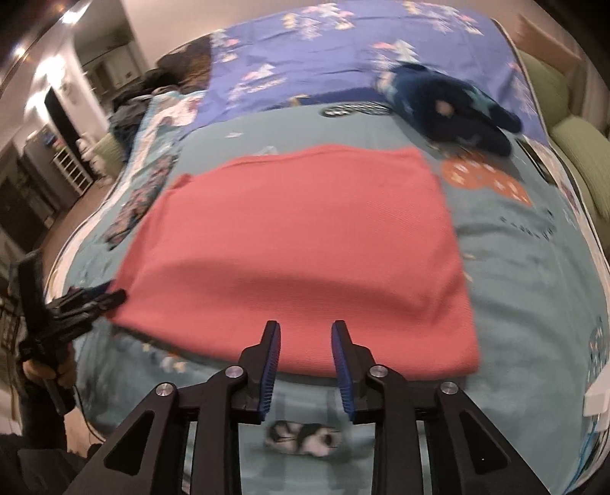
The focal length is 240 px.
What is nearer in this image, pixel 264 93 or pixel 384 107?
pixel 384 107

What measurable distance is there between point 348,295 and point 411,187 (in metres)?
0.14

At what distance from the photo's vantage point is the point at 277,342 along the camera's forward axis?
4.20 inches

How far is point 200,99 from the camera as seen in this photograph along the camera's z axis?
823 mm

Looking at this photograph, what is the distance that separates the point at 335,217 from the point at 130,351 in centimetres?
26.6

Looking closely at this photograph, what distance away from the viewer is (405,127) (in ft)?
1.04

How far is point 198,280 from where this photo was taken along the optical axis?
216mm

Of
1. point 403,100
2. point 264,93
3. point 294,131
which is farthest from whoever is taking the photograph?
point 264,93

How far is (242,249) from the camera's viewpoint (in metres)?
0.21

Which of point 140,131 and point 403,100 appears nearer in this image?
point 403,100

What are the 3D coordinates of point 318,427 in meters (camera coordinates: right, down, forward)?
(0.008, 0.111, 0.135)

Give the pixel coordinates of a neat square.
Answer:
[305, 244]

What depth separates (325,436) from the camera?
0.13 metres

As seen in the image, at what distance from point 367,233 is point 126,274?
291 millimetres

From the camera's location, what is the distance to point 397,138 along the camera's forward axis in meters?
0.30

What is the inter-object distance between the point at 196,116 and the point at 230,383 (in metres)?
1.10

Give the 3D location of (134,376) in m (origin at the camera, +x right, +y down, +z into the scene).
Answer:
(-0.181, 0.116, 0.178)

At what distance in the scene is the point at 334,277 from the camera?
0.18 metres
